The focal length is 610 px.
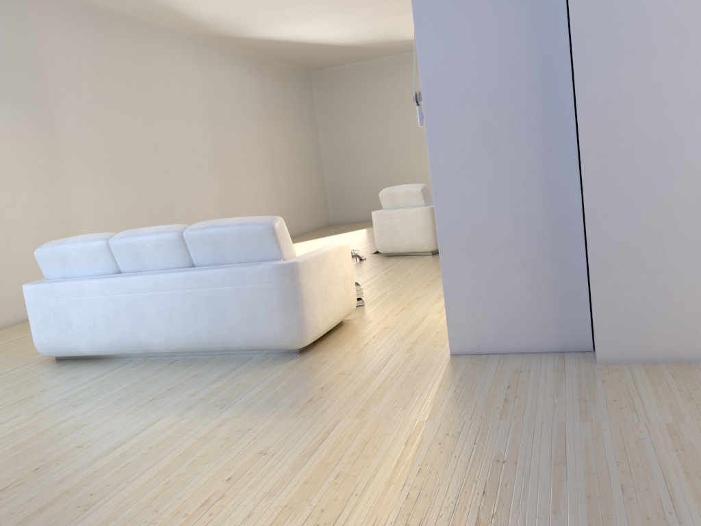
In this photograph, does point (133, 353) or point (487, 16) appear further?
point (133, 353)

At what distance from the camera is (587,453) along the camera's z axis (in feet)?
6.59

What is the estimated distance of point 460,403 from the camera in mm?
2571

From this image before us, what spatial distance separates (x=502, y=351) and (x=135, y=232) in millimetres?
2397

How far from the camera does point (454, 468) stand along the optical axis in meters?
2.03

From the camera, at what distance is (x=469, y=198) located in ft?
10.1

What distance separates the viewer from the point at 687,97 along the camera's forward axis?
253 cm

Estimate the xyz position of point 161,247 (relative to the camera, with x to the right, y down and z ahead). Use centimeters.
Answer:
(-120, -10, 384)

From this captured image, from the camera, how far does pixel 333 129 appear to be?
556 inches

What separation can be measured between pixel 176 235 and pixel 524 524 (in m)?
2.77

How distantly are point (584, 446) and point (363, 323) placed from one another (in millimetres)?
2282

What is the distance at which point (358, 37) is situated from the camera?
36.9 ft

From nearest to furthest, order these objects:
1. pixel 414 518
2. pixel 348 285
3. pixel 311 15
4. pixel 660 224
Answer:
pixel 414 518 < pixel 660 224 < pixel 348 285 < pixel 311 15

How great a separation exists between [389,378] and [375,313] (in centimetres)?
150

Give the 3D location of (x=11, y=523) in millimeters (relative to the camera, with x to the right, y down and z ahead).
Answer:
(-1138, 876, 2041)

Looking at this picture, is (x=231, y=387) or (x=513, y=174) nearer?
(x=513, y=174)

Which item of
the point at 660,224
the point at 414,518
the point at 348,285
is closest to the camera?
the point at 414,518

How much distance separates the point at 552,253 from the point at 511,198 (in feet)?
1.11

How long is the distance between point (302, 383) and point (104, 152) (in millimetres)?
5573

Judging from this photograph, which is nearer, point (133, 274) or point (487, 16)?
point (487, 16)

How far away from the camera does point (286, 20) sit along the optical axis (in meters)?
9.53

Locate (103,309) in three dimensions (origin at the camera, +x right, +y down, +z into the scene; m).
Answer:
(-1.61, 0.31, 3.96)

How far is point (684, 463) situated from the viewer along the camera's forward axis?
1.87 m
